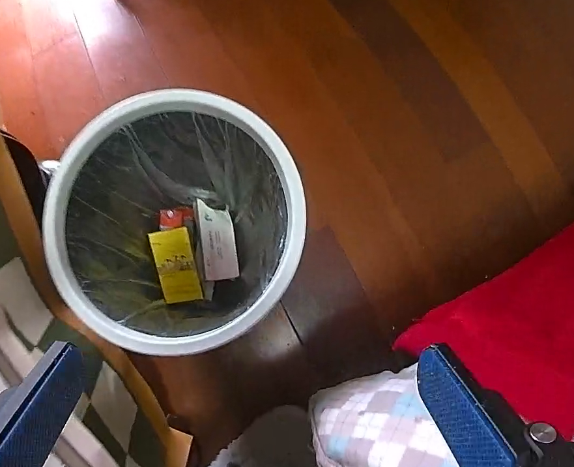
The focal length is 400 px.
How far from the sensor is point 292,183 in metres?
0.341

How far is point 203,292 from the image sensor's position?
0.512 meters

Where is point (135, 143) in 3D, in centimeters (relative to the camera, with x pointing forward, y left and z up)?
(39.0, 15.6, 9.3)

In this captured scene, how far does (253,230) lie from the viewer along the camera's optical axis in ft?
1.579

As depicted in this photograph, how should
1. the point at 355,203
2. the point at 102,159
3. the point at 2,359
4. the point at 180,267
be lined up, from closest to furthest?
the point at 2,359
the point at 102,159
the point at 180,267
the point at 355,203

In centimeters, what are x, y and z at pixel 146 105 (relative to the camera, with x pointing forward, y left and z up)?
(35.3, 13.2, 12.2)

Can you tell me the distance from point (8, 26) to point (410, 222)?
0.968 meters

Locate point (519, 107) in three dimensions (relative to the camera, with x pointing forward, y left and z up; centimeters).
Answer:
(67.8, -46.9, 24.7)

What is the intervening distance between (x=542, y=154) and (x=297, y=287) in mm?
541

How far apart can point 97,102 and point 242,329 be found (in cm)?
54.8

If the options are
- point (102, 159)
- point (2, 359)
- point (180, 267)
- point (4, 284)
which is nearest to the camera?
point (2, 359)

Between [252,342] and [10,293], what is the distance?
14.01 inches

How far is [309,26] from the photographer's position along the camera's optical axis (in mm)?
689

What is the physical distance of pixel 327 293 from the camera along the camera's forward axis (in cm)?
59.3

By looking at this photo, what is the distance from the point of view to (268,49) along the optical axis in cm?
67.5

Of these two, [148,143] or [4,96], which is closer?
[148,143]

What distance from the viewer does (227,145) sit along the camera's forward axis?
406 millimetres

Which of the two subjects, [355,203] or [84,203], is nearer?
[84,203]

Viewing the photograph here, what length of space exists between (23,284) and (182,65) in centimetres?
49.4

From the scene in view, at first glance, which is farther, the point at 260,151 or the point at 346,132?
the point at 346,132

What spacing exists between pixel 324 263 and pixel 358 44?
411mm

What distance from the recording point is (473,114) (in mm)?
667

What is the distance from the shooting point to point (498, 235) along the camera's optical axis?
62.3 cm
